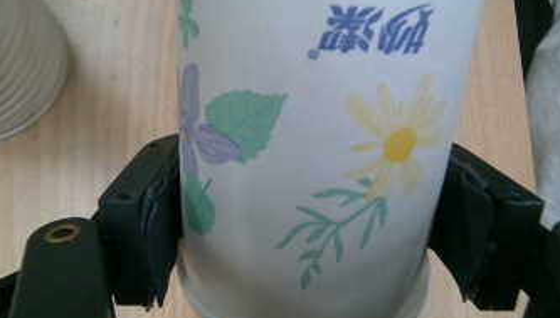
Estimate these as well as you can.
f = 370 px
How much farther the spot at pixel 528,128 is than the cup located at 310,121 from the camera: 14.3 centimeters.
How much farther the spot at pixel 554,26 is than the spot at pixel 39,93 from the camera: 7.6 centimeters.
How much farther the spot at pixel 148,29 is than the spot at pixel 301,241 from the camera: 9.7 centimeters.
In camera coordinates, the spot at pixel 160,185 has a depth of 7.8 centimeters.
